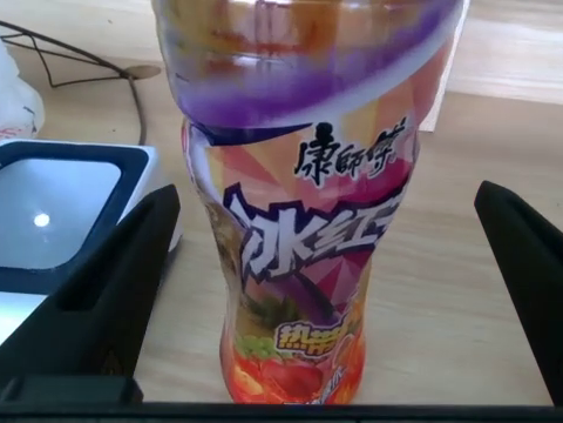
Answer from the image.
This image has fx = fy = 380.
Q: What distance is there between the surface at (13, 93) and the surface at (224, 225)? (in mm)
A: 320
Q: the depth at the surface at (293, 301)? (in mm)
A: 103
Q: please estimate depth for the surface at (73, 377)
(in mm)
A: 63
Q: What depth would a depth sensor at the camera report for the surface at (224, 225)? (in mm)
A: 87
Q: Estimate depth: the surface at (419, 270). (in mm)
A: 233
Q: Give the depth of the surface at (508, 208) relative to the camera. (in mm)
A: 102
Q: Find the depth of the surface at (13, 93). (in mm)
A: 315
